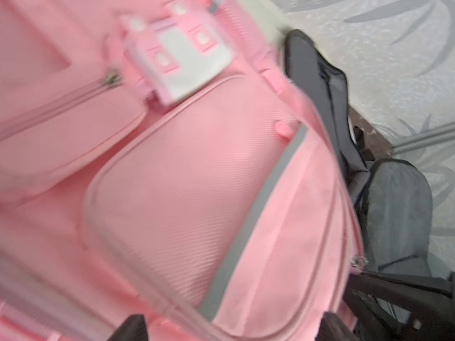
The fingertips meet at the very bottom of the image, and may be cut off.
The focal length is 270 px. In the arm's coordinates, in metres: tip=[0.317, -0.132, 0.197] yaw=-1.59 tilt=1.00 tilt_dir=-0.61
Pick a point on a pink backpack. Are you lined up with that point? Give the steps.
Pink backpack: pixel (93, 170)
Where the gripper would land, going straight down: (160, 308)
Error right in the image ≈ -0.032 m
Error up in the image ≈ 0.067 m
Image right, in the arm's axes = (cos(yaw), sin(yaw)) = (cos(-1.59), sin(-1.59)) = (-0.019, -1.000)
Image up, in the arm's axes = (-sin(yaw), cos(yaw)) = (1.000, -0.019)
Move = error right · image right + error up · image up = -0.032 · (-0.019, -1.000) + 0.067 · (1.000, -0.019) = (0.068, 0.031) m
Goal = tip + move = (0.317, -0.132) + (0.068, 0.031) = (0.385, -0.101) m
Length of the move = √(0.068² + 0.031²) = 0.075 m
Lined up (within 0.02 m)? 0.075 ≥ 0.02, so no
